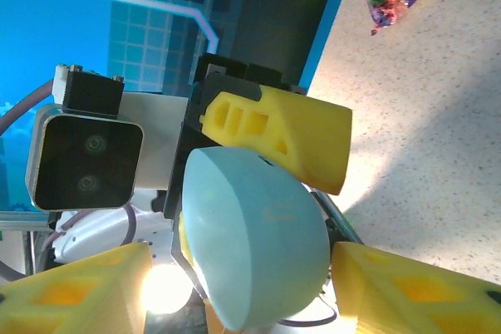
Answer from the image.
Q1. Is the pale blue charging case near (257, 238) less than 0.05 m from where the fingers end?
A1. yes

